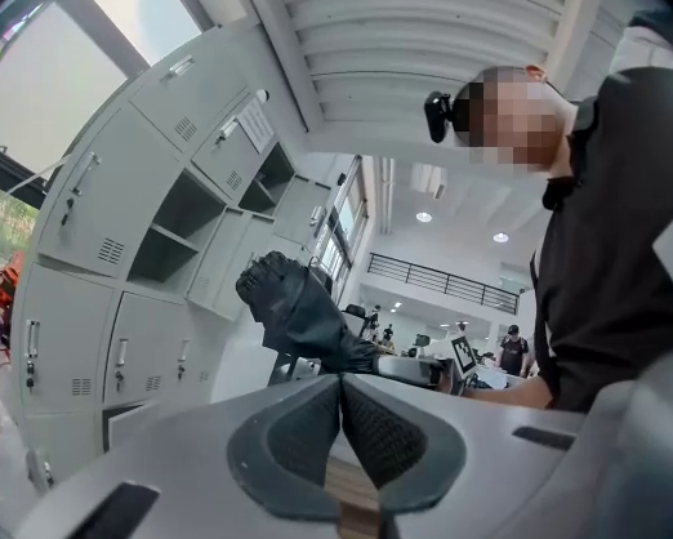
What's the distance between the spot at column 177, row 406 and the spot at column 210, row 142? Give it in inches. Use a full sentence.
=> The 3D distance between the spot at column 177, row 406 and the spot at column 210, row 142 comes to 44.4 in.
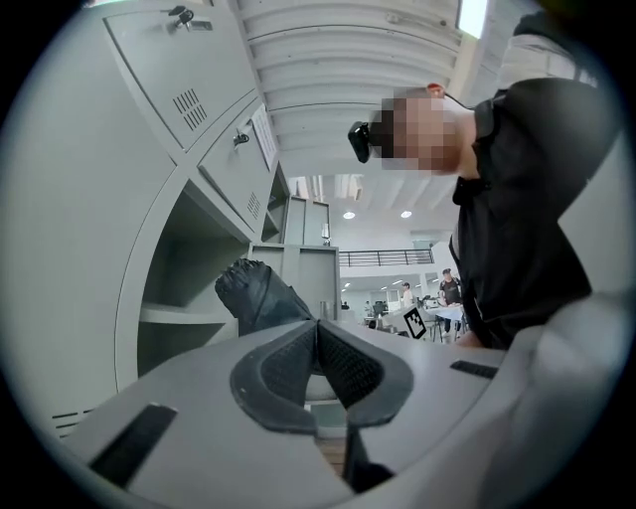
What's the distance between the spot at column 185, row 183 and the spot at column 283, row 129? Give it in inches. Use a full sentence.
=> The 3D distance between the spot at column 185, row 183 and the spot at column 283, row 129 comes to 67.6 in.
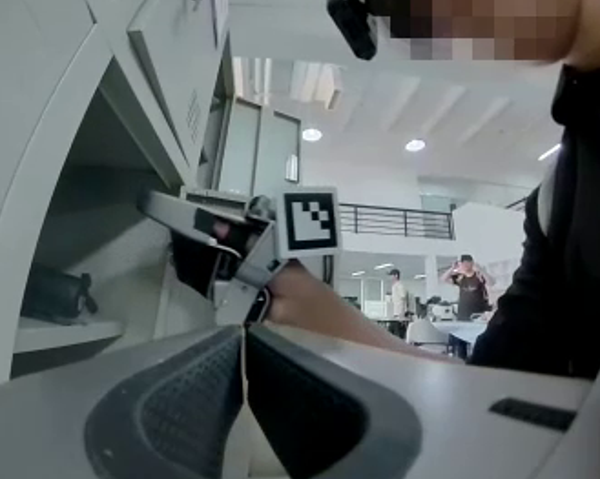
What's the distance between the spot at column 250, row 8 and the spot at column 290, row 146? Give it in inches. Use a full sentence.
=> The 3D distance between the spot at column 250, row 8 and the spot at column 290, row 146 comes to 50.2 in.
